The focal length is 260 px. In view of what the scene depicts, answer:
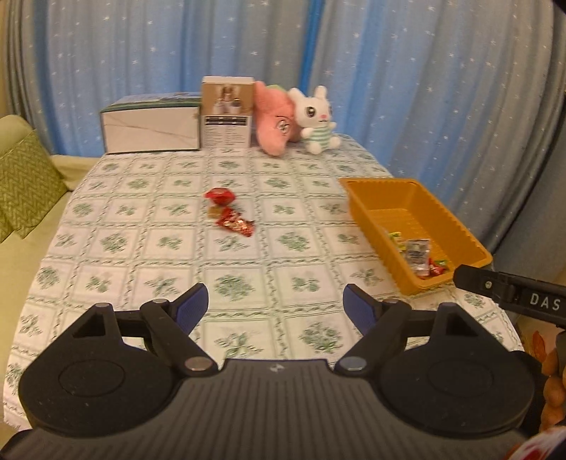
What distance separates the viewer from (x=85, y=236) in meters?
0.38

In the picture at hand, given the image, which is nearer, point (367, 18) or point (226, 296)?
point (226, 296)

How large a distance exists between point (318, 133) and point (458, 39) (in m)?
0.71

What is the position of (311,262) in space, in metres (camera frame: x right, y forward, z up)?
(0.056, 0.410, -0.060)

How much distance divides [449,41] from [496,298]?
39.10 inches

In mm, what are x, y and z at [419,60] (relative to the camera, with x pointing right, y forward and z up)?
(534, 742, 610)

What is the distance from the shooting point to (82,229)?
391mm

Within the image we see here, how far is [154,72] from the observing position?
0.82 m

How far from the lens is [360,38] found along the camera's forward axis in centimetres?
68.8

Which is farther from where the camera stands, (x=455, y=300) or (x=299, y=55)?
(x=299, y=55)

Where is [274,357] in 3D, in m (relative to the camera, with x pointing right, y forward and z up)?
(-0.002, 0.283, -0.157)

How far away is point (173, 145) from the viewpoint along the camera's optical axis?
0.64 meters

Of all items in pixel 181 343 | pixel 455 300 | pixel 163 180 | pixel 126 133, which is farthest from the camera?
pixel 126 133

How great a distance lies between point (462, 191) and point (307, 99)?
3.097 ft

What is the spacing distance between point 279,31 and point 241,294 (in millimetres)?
788

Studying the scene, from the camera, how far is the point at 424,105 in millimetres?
836

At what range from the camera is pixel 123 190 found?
49.1cm

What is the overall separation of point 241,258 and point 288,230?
105mm

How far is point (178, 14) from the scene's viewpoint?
0.69 m

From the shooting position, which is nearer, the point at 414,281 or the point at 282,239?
the point at 414,281

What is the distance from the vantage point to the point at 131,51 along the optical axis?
2.473 ft

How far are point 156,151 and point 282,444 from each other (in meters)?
0.73

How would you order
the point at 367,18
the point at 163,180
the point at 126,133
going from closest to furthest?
1. the point at 163,180
2. the point at 126,133
3. the point at 367,18
